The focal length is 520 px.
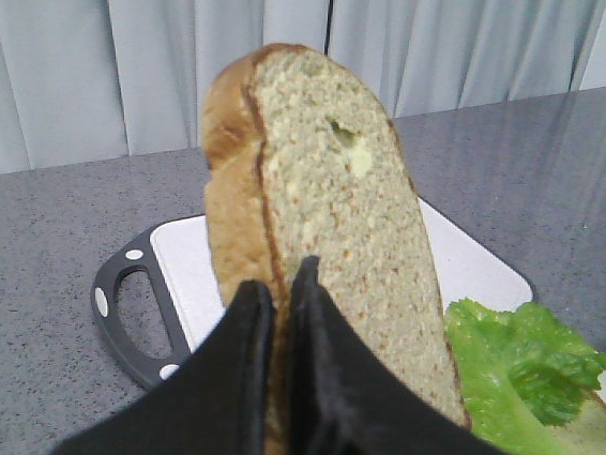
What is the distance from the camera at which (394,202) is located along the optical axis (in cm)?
19.4

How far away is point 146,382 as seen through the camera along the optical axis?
36.4 cm

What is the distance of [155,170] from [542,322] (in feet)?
1.50

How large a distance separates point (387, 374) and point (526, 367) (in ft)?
0.97

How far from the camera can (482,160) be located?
0.72 m

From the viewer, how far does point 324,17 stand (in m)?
0.69

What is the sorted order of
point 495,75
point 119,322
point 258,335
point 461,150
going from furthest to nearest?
point 495,75 > point 461,150 > point 119,322 > point 258,335

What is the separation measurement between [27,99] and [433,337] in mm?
554

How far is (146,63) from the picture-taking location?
617 mm

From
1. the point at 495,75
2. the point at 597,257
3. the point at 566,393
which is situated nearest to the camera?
the point at 566,393

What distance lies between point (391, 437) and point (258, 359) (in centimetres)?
2.9

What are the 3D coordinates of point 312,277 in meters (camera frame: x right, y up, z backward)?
(0.002, -0.011, -0.119)

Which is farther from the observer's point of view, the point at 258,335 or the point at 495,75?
the point at 495,75

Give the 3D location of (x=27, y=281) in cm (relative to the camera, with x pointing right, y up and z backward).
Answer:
(-24.0, -4.6, -45.6)

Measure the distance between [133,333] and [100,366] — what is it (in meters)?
0.04

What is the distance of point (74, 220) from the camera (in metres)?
0.54

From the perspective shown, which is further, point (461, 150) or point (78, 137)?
point (461, 150)

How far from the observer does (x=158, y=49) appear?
24.27 inches

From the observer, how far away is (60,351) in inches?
15.44

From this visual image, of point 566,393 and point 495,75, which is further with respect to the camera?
point 495,75

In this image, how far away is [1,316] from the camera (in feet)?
1.37

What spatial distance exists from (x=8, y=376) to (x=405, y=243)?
317 mm

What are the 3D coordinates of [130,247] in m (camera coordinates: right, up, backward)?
(-0.163, -0.019, -0.493)
